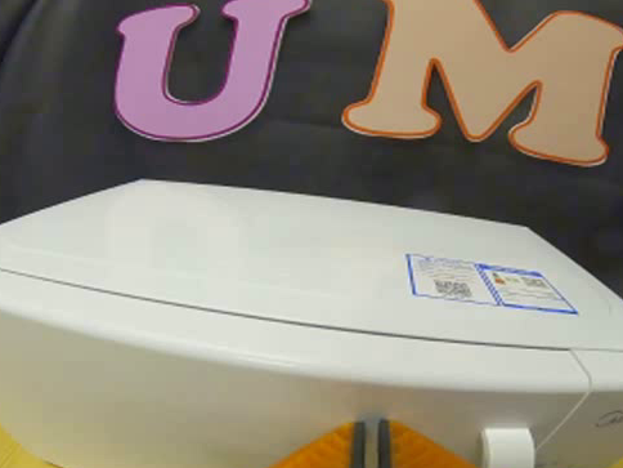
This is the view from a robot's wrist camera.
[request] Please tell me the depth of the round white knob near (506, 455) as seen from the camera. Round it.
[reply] 12 cm
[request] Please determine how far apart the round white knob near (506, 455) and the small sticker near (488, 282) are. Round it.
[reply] 11 cm
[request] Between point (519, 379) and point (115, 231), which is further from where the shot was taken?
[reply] Point (115, 231)
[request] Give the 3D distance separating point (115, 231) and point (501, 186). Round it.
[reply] 46 cm
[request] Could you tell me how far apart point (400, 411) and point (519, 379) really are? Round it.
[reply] 4 cm
